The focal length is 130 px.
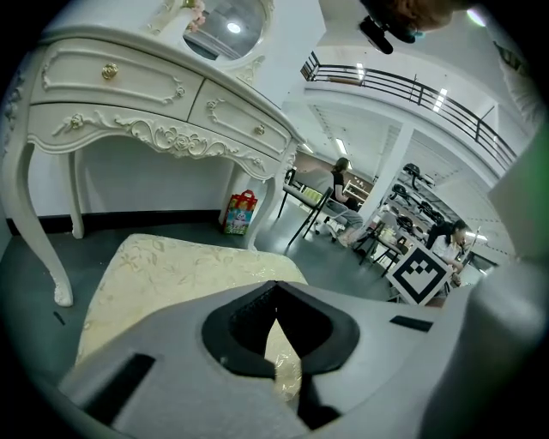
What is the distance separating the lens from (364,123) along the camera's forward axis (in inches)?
94.53

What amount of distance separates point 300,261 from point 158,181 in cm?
112.6

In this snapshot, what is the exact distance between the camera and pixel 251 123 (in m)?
0.343

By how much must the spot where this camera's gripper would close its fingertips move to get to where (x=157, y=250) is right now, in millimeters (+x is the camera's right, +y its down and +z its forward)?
(-176, -4, 34)

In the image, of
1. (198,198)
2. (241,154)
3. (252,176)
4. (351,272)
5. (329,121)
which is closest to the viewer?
(241,154)

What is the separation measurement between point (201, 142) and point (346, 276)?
1474 mm

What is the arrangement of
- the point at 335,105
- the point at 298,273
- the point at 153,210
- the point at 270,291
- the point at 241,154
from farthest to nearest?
the point at 335,105 → the point at 153,210 → the point at 241,154 → the point at 298,273 → the point at 270,291

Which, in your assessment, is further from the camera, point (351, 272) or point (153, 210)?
point (351, 272)

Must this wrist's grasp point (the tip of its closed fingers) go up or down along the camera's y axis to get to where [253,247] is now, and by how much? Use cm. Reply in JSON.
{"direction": "down", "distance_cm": 14.0}

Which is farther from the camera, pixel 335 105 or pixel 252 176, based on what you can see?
pixel 335 105

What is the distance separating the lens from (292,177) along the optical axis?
4.712ft

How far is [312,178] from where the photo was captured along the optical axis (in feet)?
4.645

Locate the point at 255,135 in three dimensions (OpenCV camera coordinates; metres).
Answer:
(-0.062, -0.262, 0.371)

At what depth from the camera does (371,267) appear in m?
1.629

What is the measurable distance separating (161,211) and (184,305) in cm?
85.5

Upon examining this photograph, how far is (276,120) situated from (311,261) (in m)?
1.080

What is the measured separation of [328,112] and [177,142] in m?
4.222

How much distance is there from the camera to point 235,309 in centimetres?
6.1

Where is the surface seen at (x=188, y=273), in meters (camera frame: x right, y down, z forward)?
(-0.115, 0.075, 0.145)

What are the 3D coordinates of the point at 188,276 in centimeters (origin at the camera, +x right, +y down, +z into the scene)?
(-11.3, 7.8, 14.1)

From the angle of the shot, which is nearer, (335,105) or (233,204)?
(233,204)

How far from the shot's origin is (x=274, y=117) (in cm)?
36.4

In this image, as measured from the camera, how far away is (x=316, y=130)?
4115 millimetres

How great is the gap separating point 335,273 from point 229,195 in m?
1.146

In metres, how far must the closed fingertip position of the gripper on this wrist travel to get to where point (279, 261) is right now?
0.160

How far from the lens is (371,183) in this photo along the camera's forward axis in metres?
4.468

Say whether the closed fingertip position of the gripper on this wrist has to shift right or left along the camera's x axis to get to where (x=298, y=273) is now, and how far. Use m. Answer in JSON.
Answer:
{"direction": "right", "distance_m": 0.043}
